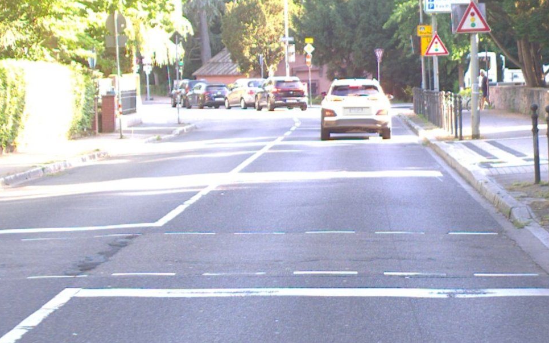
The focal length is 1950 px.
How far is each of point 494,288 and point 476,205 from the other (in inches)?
384

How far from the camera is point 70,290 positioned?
573 inches

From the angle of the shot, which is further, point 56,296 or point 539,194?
point 539,194

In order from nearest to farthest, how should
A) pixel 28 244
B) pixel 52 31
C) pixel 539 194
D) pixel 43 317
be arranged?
pixel 43 317 < pixel 28 244 < pixel 539 194 < pixel 52 31

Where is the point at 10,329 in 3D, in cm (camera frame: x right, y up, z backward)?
(-166, -99, -1239)

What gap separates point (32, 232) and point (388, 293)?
7555 millimetres

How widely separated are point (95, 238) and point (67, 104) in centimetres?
2945

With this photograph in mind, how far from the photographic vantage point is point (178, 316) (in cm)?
1293

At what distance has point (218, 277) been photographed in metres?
15.4

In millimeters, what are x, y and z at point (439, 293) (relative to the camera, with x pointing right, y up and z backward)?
(1224, -898, -14453)

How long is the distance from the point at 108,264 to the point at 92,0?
3973cm

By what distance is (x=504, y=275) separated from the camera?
1556 cm

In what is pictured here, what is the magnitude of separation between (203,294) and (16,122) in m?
28.8

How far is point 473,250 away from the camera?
17976mm

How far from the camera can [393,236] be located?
1927 centimetres

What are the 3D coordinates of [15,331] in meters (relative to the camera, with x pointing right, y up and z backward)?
(-1.60, -0.99, -12.18)

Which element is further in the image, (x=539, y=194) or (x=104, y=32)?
(x=104, y=32)

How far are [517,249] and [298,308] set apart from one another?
5.13 metres

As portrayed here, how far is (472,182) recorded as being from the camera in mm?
29694

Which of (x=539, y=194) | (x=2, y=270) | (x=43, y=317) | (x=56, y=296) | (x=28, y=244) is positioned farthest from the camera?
(x=539, y=194)

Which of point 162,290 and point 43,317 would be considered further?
point 162,290

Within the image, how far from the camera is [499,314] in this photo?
13.2m

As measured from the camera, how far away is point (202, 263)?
652 inches
